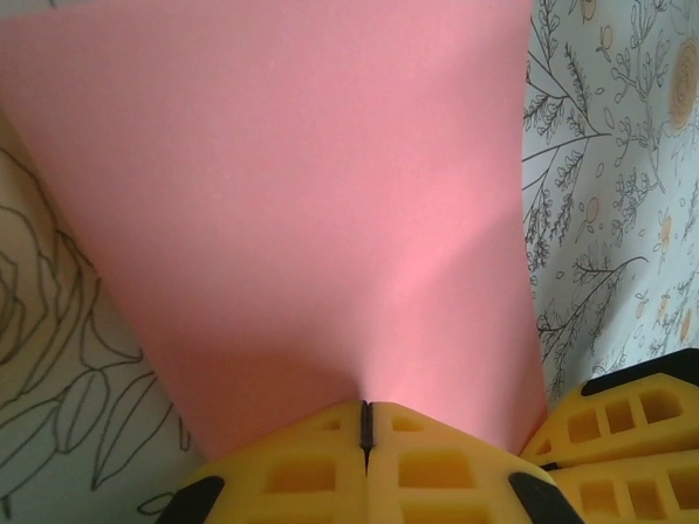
- Of the two, the spot at pixel (557,275) and the spot at pixel (248,377), which one is farther back?
[A] the spot at pixel (248,377) [B] the spot at pixel (557,275)
- [B] the spot at pixel (557,275)
- Of the two, the spot at pixel (317,179) and the spot at pixel (506,118), which one is farther back?
[A] the spot at pixel (506,118) [B] the spot at pixel (317,179)
- [A] the spot at pixel (506,118)
- How far is the spot at pixel (506,118) to the spot at pixel (268,408)?
[A] 9 cm [B] 15 cm [C] 43 cm [D] 25 cm
- [A] 9 cm
- Distance of the spot at pixel (268,408) from the lens?
[A] 4 cm [B] 2 cm [C] 8 cm
- [C] 8 cm
- the depth at the spot at pixel (278,180)?
[A] 2 cm [B] 7 cm [C] 4 cm
- [B] 7 cm
